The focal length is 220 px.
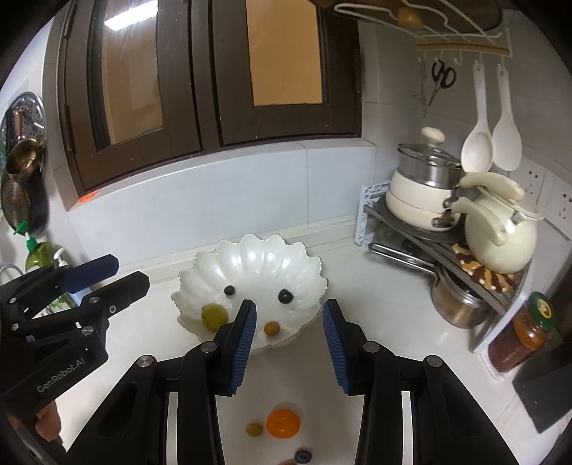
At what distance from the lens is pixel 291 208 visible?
50.8 centimetres

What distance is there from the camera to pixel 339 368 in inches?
3.04

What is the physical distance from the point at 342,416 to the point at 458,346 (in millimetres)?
253

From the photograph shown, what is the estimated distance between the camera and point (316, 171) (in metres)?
0.472

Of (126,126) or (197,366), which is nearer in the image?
(197,366)

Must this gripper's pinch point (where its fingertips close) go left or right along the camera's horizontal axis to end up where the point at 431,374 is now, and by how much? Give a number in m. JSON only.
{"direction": "right", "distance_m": 0.050}

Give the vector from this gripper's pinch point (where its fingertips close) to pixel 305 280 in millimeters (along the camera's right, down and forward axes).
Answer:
(30, 30, 293)

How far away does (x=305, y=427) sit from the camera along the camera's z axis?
0.754 feet

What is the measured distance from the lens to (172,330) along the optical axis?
0.371 meters

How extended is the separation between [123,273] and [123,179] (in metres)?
0.237

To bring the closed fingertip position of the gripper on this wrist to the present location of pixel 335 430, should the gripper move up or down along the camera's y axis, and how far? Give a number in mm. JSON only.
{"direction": "down", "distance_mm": 220}

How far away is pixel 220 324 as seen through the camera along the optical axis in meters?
0.346

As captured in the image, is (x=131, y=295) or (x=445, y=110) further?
(x=445, y=110)

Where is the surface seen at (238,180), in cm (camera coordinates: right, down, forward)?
(-10.3, -13.5, 43.1)

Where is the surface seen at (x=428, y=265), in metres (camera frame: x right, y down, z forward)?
(0.288, 0.040, 0.390)

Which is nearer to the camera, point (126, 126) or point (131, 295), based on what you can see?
point (131, 295)

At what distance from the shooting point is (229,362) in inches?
2.84

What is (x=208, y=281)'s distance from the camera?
44.5 cm

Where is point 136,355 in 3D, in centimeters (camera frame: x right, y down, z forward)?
(-29.7, 21.3, 31.3)

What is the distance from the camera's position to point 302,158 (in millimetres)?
445

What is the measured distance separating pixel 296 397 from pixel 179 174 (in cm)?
44.5

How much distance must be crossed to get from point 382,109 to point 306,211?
0.321 m

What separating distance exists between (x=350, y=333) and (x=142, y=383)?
85 mm

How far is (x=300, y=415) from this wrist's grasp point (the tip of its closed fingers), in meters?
0.236

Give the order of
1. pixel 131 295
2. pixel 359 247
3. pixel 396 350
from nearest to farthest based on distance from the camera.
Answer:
pixel 131 295 → pixel 396 350 → pixel 359 247

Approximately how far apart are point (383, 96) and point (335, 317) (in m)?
0.528

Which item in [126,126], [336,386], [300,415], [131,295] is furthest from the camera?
[126,126]
